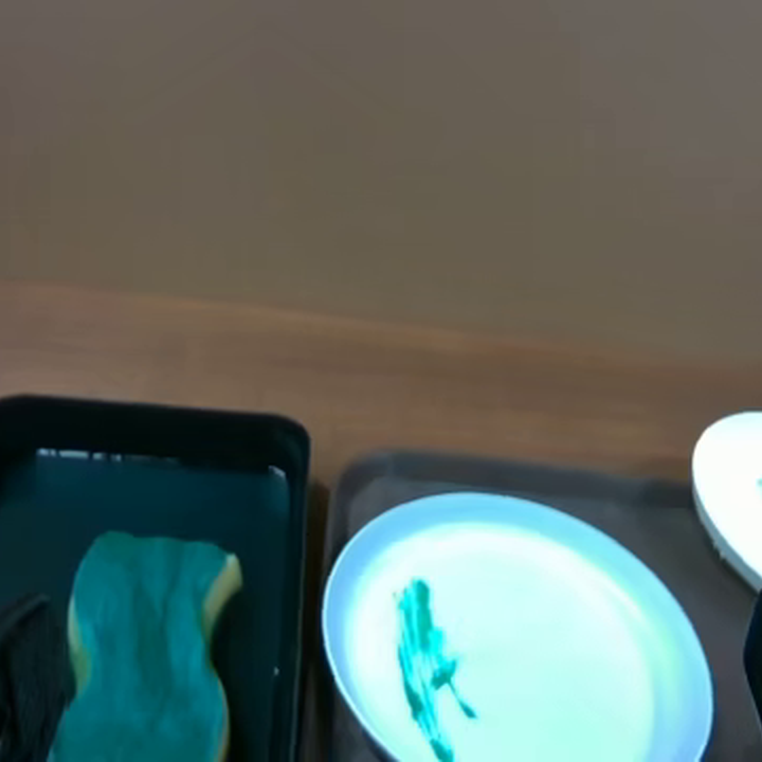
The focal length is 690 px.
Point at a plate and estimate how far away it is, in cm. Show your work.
Position in the image: (515, 652)
Opposite edges: (322, 627), (691, 627)
Apparent size = 691 − 322 = 369 px
Physical size ≈ 18.4 cm
Distance = focal length × physical size ÷ apparent size = 690 × 18.4 ÷ 369 = 34.4 cm
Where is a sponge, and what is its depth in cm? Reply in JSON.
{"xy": [157, 583], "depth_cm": 30.5}
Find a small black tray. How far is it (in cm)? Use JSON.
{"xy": [58, 468], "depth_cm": 39.7}
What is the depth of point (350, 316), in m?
0.628
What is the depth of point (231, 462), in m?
0.419
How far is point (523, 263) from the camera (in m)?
0.612
